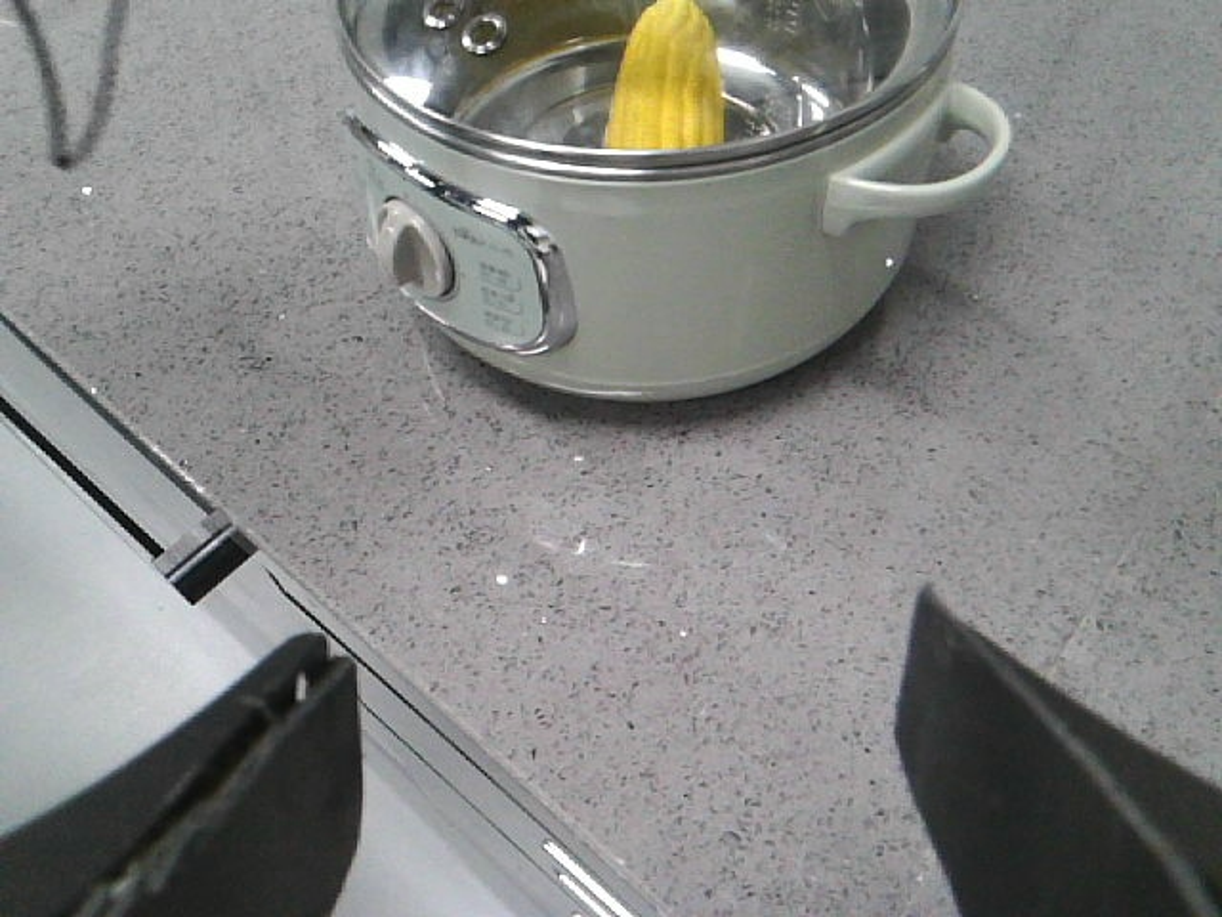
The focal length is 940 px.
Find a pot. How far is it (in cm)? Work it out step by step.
Position in the image: (726, 251)
Edges: (367, 201), (963, 201)
Apparent size = 963 - 367 = 596 px
True size ≈ 21.4 cm
Distance from the camera = focal length · true size / apparent size = 940 · 21.4 / 596 = 33.8 cm
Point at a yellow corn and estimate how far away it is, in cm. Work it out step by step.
Position in the image: (667, 79)
Edges: (617, 75), (720, 75)
Apparent size = 720 - 617 = 103 px
True size ≈ 4.5 cm
Distance from the camera = focal length · true size / apparent size = 940 · 4.5 / 103 = 41.1 cm
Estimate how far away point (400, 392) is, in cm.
42.3
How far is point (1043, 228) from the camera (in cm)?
47.0
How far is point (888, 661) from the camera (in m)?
0.341
